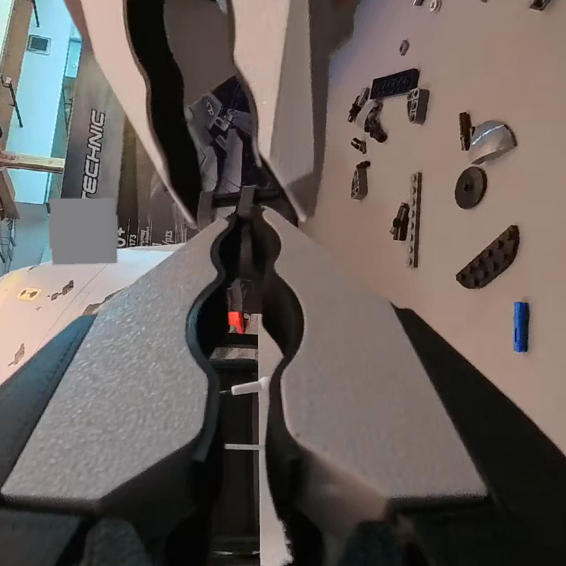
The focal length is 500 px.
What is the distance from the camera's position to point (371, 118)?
0.403m

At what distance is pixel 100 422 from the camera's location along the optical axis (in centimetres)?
7.2

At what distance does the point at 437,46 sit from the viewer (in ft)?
1.092

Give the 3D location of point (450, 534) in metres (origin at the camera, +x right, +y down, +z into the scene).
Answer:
(0.020, 0.030, 0.062)

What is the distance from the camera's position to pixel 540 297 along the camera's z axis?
0.240m

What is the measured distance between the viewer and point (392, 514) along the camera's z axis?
0.064 m

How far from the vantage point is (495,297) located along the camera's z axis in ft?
0.879

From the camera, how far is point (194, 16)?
0.532ft

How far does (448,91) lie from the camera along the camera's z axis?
1.044 ft

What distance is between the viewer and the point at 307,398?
78 mm

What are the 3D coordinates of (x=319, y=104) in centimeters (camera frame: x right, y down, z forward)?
(0.9, -4.9, 13.4)
